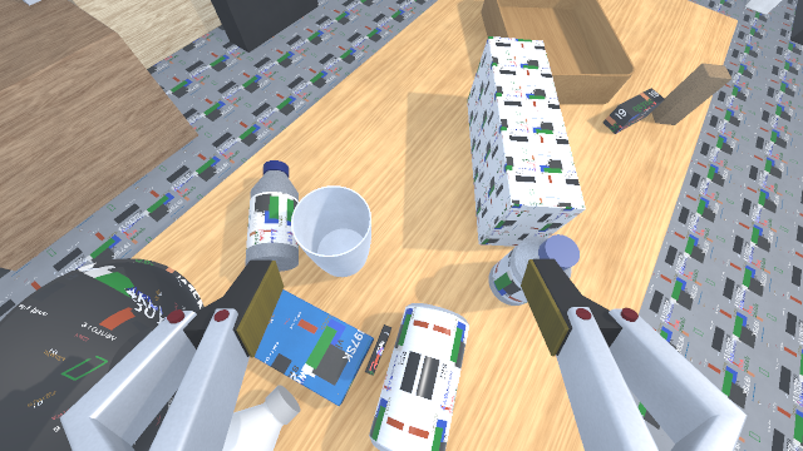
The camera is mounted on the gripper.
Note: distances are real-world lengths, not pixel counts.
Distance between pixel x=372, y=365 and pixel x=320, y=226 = 0.16 meters
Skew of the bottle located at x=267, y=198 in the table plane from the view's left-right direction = 82°
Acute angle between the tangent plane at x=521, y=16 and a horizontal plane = 0°
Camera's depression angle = 65°
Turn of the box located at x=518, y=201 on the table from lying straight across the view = 88°
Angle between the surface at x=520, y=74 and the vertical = 90°
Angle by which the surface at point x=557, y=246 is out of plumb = 90°
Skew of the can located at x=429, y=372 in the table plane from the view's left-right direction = 73°
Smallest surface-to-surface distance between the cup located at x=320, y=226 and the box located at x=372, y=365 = 0.07 meters
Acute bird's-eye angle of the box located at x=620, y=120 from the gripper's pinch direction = 31°
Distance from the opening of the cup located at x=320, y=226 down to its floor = 0.09 meters
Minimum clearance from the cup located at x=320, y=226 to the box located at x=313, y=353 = 0.04 meters
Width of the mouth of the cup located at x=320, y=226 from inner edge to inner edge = 0.07 meters
